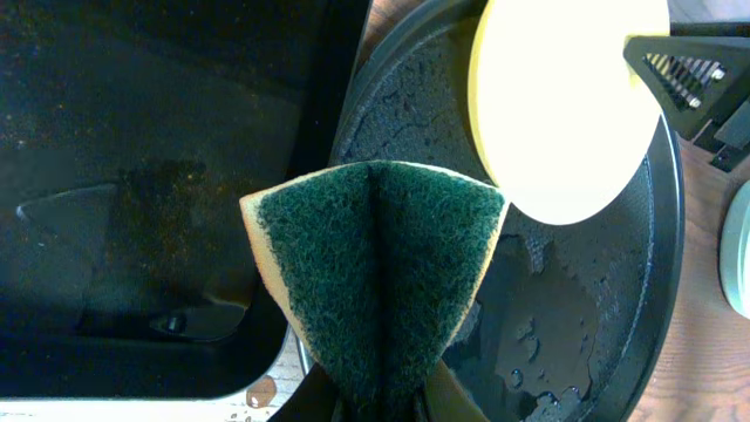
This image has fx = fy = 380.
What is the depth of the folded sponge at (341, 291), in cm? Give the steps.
Real span ≈ 4.5 cm
Edge pixels: (314, 362), (393, 161)
Span in the image = sqrt((393 - 314)^2 + (362 - 161)^2) = 216 px
Depth = focal length * real span / span in the image = 380 * 4.5 / 216 = 7.9 cm
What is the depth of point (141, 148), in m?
0.156
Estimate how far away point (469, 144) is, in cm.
24.1
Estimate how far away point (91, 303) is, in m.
0.151
